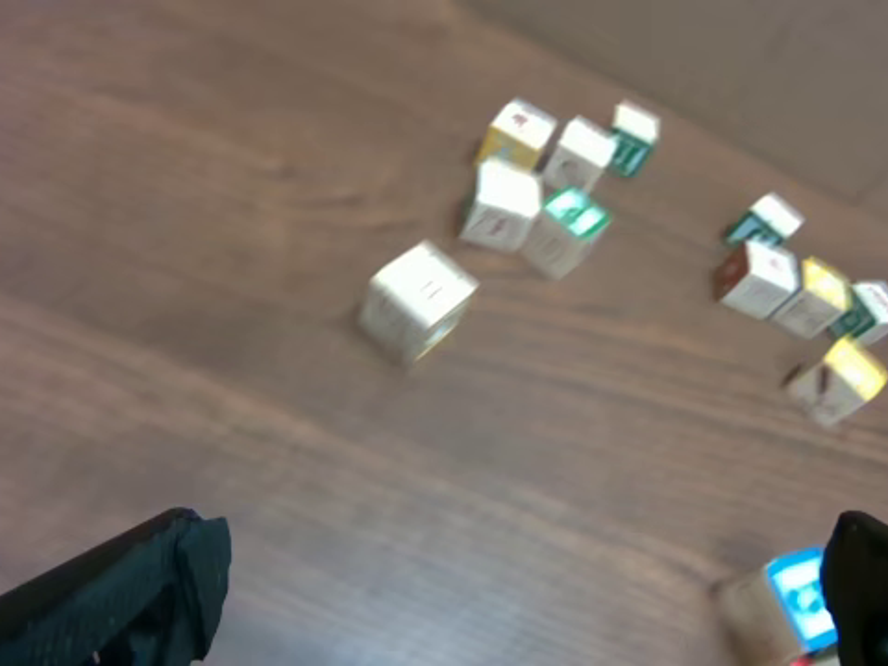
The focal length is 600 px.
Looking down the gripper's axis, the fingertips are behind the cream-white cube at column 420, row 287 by 6 inches.
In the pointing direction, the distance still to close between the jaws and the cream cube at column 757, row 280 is 10 inches.
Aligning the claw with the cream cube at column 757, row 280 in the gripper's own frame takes 6 inches right and 2 inches down.
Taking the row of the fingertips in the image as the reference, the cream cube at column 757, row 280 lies above it.
